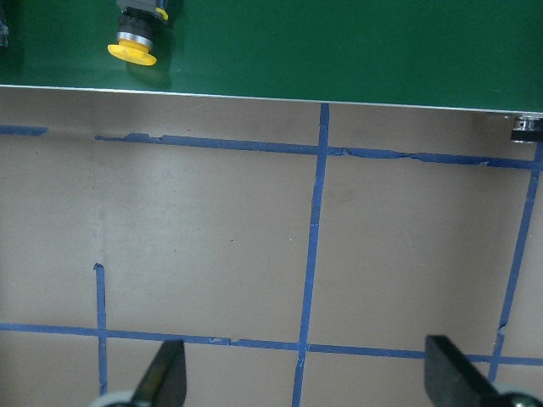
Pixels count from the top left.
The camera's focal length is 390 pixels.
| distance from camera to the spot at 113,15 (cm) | 34.0 |
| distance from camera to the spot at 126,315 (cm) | 47.4 |
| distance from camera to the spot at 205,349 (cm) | 48.2 |
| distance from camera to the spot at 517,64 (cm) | 34.2 |
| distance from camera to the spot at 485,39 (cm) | 33.9 |
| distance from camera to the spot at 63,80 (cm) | 35.1 |
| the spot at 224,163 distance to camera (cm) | 43.6 |
